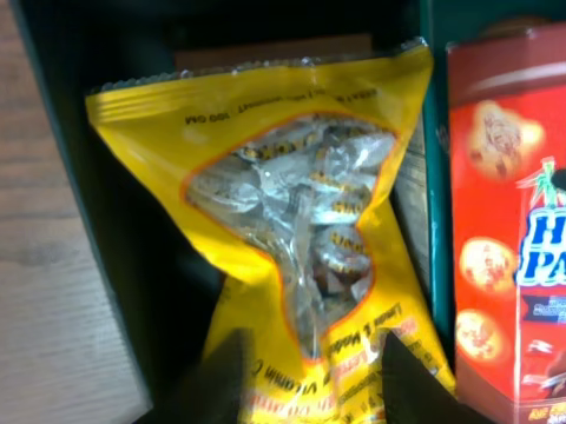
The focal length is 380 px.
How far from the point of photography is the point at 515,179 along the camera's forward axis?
109 mm

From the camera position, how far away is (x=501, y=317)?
0.13 metres

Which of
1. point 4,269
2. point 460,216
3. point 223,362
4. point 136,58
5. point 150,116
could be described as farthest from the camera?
point 4,269

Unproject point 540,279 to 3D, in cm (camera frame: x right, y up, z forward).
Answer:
(8.3, -2.2, 11.7)

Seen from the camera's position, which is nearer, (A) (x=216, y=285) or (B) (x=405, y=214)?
(B) (x=405, y=214)

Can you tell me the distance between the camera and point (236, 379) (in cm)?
7.8

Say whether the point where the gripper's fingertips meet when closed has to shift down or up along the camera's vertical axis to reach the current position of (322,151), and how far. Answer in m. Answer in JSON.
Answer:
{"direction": "up", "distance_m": 0.052}

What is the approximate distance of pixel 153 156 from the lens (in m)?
0.10

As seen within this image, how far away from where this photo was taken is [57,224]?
0.18 meters

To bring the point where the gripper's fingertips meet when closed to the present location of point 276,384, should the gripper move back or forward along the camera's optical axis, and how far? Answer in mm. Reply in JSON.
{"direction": "forward", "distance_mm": 20}

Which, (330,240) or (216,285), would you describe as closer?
(330,240)

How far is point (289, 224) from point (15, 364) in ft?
0.56

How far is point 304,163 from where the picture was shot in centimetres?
11.5

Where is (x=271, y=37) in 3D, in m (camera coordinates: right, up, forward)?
(-0.004, 0.074, 0.163)

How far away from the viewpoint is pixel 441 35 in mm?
127

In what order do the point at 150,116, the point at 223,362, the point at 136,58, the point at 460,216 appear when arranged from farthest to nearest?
the point at 136,58 → the point at 460,216 → the point at 150,116 → the point at 223,362

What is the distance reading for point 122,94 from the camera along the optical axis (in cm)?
10.2

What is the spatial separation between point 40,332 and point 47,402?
0.134ft

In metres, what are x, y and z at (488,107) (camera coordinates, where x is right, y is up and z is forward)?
(0.061, 0.031, 0.108)

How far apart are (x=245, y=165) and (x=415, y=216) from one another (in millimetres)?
82

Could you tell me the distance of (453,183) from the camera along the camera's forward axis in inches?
4.97

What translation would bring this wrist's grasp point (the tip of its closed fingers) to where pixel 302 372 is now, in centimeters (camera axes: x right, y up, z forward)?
(0.0, -1.5, 2.1)

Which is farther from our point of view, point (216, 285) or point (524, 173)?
point (216, 285)

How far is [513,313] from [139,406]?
0.628 feet

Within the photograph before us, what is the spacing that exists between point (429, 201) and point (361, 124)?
48 mm

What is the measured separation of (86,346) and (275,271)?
0.440 ft

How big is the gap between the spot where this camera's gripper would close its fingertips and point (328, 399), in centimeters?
3.6
